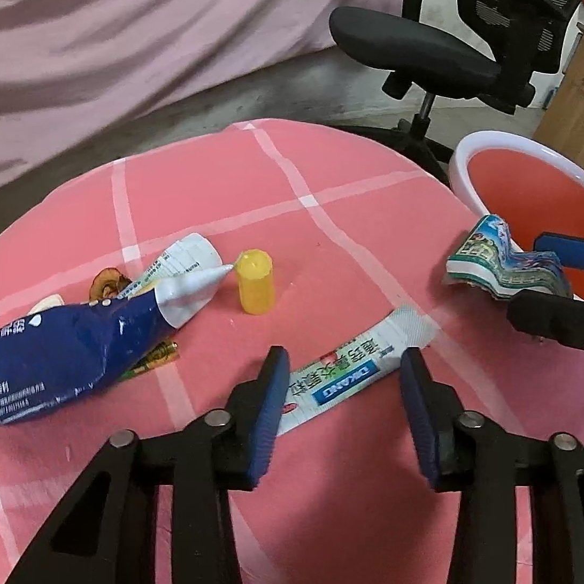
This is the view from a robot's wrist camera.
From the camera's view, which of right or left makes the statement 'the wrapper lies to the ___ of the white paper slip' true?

right

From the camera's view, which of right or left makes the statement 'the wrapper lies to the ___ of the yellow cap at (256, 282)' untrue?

left

